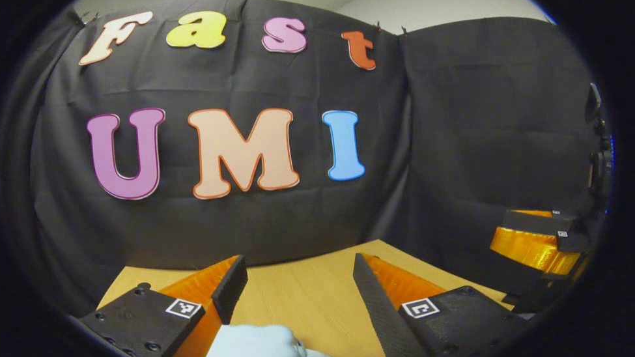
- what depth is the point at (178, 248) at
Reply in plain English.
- The point at (178, 248) sits about 51.3 cm away.
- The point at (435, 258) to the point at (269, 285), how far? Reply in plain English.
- I get 79.4 cm.
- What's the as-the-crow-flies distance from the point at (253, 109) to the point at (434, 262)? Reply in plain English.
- About 109.8 cm, straight-line.
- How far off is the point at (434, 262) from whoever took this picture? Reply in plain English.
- Around 84.7 cm.
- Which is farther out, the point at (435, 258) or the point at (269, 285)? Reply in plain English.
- The point at (435, 258) is more distant.
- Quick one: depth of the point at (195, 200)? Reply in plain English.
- 52.4 cm from the camera.
